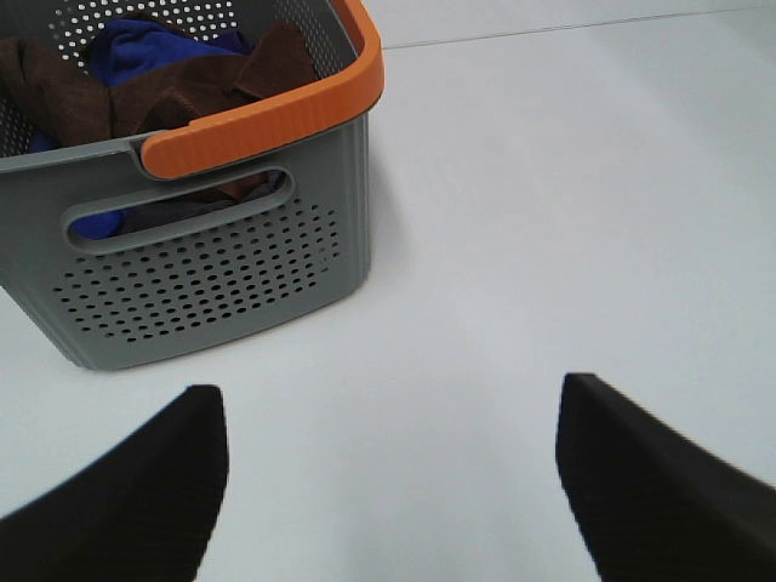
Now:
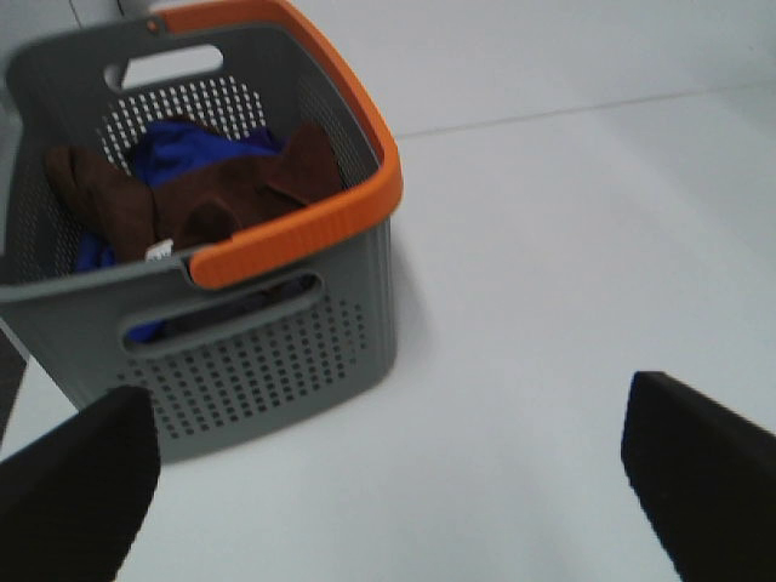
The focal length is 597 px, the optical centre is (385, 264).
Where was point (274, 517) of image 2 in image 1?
[239, 427]
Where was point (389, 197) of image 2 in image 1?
[369, 90]
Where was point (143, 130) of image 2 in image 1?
[101, 26]
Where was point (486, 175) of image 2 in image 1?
[471, 92]
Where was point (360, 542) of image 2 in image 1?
[327, 452]
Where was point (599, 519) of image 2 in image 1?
hidden
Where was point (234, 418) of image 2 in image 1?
[195, 324]
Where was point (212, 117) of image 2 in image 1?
[178, 16]
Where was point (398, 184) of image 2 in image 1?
[379, 78]
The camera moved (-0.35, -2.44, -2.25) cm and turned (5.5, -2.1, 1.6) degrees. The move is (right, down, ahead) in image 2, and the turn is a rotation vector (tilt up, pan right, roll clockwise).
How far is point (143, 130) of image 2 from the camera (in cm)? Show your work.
Same point in image 1: (101, 26)
Lens distortion: small
Corrected for the turn = (101, 26) rotated by (-5.5, 2.1, -1.6) degrees = (130, 101)
Parallax in y = 101 - 130 = -29 px
Pixels from centre = 101 - 264 = -163 px
Depth = (focal length * move down - pixels from centre * move ahead) / parallax = (597 * (-2.44) - (-163) * (-2.25)) / (-29) = (-1456.68 - 366.75) / (-29) = -1823.43 / (-29) = 62.9 cm
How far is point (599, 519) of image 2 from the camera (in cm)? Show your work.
Same point in image 1: hidden, so can't triangulate
Estimated depth ≈ 39.6 cm
